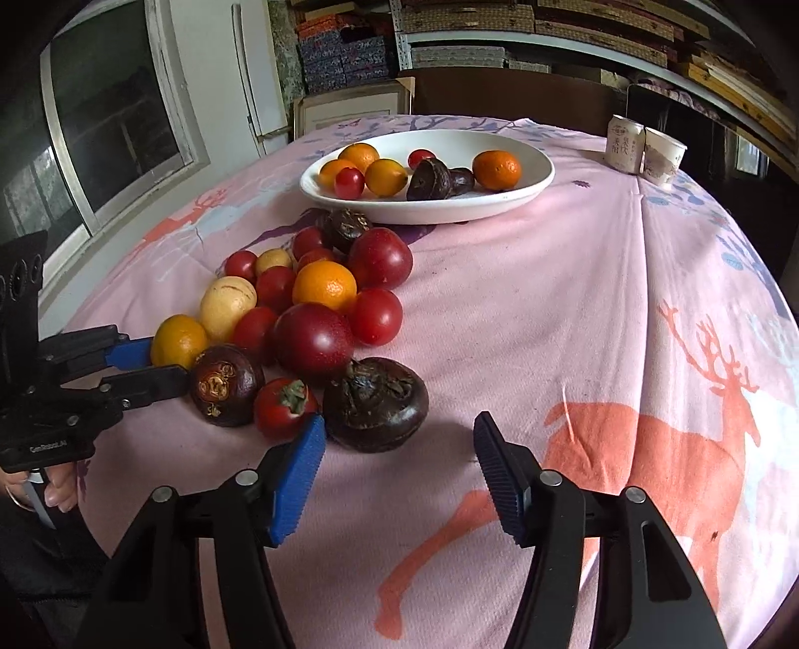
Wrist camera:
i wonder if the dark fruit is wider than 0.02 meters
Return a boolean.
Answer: True
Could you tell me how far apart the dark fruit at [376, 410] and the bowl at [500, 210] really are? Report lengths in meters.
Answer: 0.179 meters
